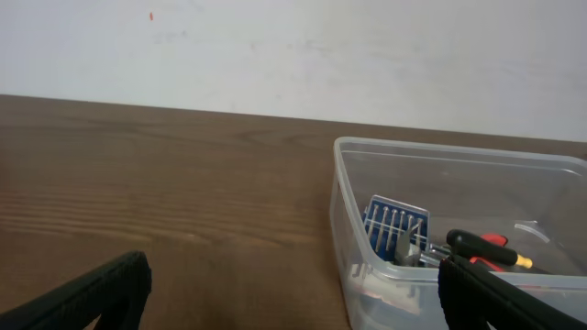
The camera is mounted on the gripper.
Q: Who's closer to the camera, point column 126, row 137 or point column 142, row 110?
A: Point column 126, row 137
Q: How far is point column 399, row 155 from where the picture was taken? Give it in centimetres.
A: Around 34.4 centimetres
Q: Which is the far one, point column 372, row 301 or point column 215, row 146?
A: Point column 215, row 146
